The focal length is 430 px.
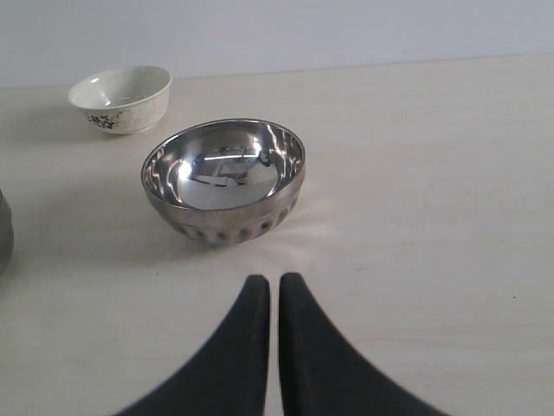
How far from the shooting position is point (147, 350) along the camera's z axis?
0.964 ft

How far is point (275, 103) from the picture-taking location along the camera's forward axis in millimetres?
575

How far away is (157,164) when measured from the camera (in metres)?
0.360

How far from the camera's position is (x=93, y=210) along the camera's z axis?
1.384 feet

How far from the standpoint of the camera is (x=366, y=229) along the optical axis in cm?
37.0

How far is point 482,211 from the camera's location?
376 millimetres

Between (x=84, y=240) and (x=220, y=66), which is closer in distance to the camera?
(x=84, y=240)

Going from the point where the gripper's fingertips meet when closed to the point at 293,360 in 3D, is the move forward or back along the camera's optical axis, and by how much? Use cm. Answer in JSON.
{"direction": "back", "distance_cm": 4.4}

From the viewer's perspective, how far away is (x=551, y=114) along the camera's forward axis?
19.49 inches

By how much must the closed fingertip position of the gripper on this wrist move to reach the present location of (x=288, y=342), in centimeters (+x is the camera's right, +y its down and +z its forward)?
(0.3, -0.1, -3.4)

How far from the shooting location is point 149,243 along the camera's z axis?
1.239 ft

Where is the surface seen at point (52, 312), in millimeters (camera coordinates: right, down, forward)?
(-169, 92, 326)

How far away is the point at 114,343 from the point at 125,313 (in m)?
0.025

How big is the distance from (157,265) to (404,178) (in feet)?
0.809

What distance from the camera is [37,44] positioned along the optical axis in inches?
25.30

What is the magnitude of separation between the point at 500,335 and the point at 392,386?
0.847 ft

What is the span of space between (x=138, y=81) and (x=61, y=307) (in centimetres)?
33.0

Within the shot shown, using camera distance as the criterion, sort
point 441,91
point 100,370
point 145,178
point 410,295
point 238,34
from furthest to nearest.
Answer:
point 238,34 → point 441,91 → point 145,178 → point 410,295 → point 100,370

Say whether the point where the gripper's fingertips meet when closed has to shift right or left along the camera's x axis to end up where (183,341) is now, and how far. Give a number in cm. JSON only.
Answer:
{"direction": "left", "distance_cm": 6.3}

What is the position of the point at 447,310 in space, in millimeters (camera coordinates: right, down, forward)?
(119, 84, 300)

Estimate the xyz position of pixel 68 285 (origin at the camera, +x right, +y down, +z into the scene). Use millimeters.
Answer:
(-167, 76, 346)

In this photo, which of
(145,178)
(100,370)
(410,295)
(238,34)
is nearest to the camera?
(100,370)

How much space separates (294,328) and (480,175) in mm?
386

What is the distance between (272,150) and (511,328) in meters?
0.223

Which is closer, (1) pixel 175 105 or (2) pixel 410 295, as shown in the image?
(2) pixel 410 295

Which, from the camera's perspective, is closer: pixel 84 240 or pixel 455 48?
pixel 84 240

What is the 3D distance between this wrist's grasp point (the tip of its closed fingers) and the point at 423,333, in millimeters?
205
